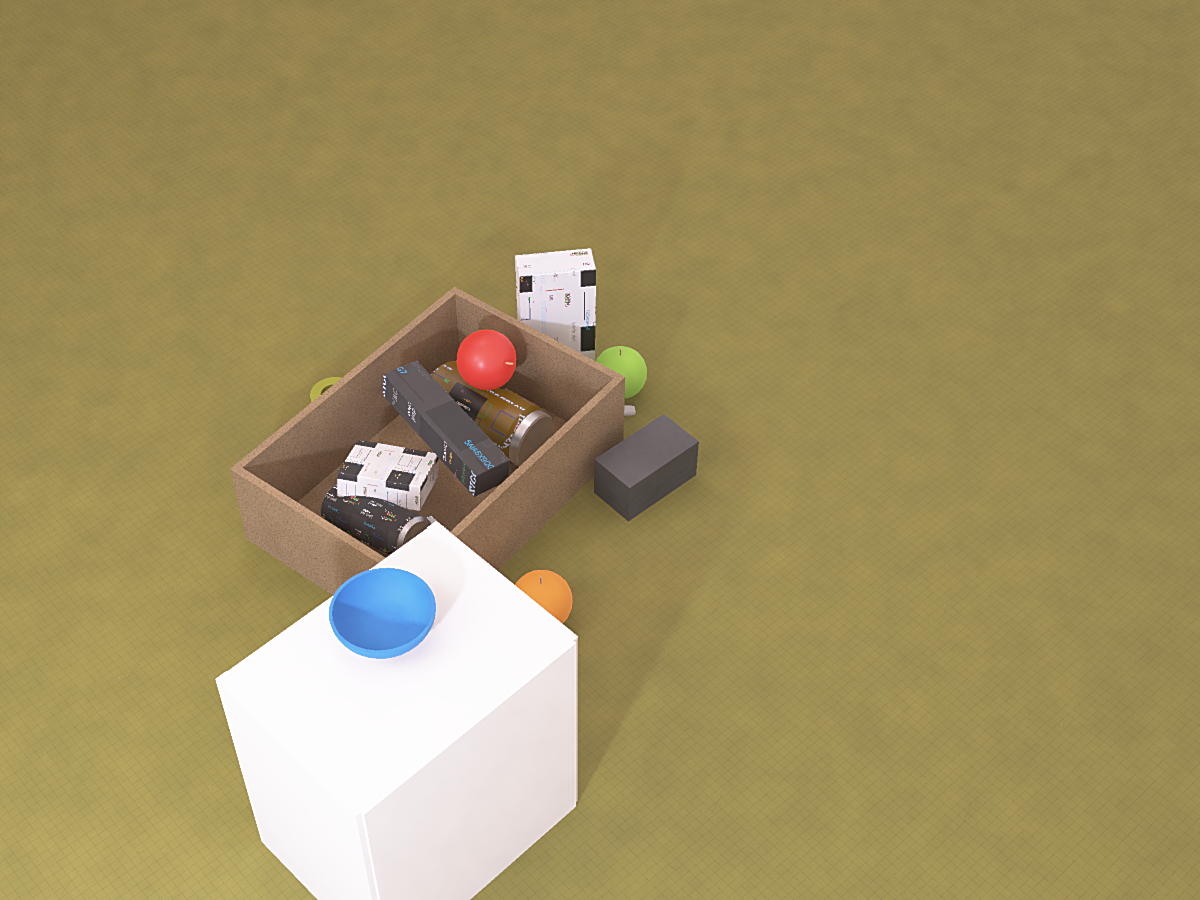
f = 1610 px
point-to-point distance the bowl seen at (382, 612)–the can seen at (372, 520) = 33 cm
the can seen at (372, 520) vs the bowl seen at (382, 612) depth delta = 32 cm
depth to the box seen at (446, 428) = 181 cm
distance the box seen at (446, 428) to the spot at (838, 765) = 56 cm
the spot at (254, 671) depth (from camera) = 140 cm
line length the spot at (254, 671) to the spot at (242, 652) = 36 cm
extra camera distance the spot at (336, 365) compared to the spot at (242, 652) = 31 cm
